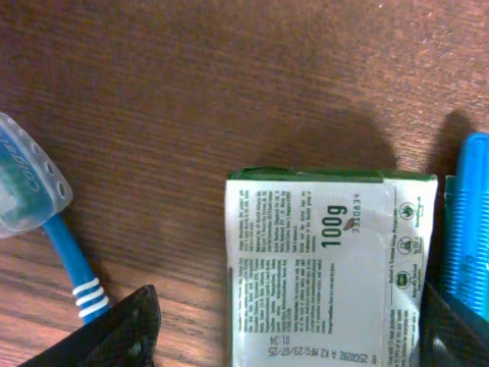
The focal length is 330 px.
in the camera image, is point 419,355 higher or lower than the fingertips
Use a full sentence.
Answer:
In the camera image, point 419,355 appears lower than the fingertips.
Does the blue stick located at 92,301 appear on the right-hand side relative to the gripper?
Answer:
No.
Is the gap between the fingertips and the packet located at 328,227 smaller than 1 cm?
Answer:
No.
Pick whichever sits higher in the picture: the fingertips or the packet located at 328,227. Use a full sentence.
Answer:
The packet located at 328,227 is higher in the picture.
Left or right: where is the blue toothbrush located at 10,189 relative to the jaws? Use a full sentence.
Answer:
With the gripper as reference, the blue toothbrush located at 10,189 sits to the left.
